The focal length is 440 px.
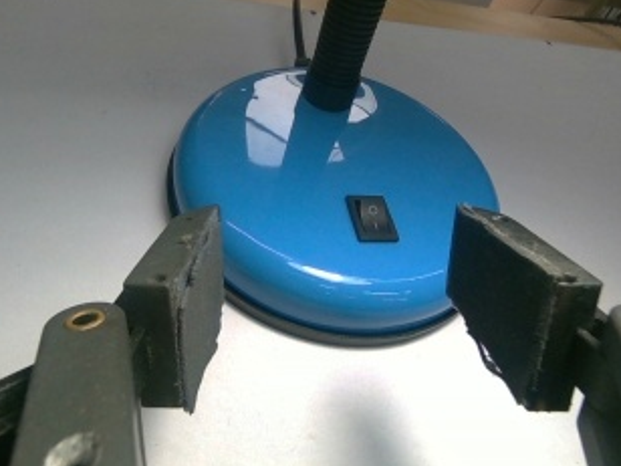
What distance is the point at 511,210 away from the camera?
0.222m

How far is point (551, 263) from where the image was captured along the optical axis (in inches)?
2.98

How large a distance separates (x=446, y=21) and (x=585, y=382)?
14.93 inches

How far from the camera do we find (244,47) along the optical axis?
10.32 inches

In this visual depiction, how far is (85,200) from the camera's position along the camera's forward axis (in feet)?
0.549

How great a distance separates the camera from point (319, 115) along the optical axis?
0.632ft

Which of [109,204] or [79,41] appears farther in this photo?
[79,41]

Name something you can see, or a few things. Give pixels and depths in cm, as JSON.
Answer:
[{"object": "black rocker switch", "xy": [371, 218], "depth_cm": 15.9}]

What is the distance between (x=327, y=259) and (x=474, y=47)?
0.873ft

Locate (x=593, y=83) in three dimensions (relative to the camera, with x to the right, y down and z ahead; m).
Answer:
(0.214, -0.113, 0.339)

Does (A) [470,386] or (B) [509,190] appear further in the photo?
(B) [509,190]

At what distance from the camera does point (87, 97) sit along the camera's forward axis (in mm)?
205

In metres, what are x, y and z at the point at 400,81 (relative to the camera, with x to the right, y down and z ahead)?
(0.056, -0.095, 0.278)

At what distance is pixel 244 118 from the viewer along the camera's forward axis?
181mm

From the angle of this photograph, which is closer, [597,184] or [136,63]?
[136,63]

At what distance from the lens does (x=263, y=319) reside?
0.152 metres

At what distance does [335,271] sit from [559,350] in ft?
0.260

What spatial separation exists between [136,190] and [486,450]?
0.159 meters
